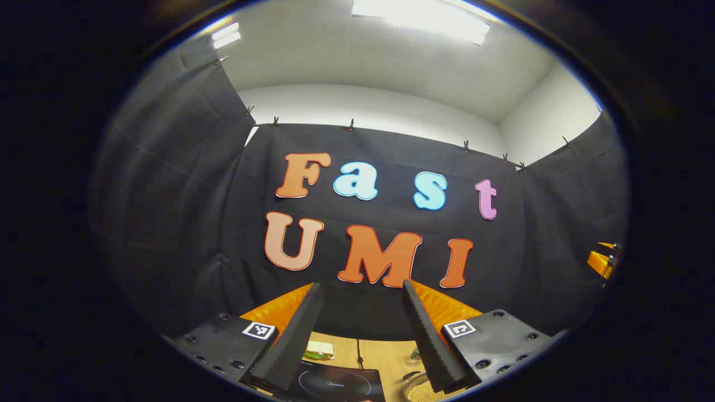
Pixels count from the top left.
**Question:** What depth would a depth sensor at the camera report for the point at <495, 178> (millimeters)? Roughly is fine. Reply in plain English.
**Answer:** The camera depth at the point at <495, 178> is 838 millimeters.

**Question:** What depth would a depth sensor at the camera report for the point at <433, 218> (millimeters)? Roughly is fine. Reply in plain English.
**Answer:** The camera depth at the point at <433, 218> is 778 millimeters.

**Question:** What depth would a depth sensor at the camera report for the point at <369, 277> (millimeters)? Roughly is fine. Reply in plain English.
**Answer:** The camera depth at the point at <369, 277> is 705 millimeters.

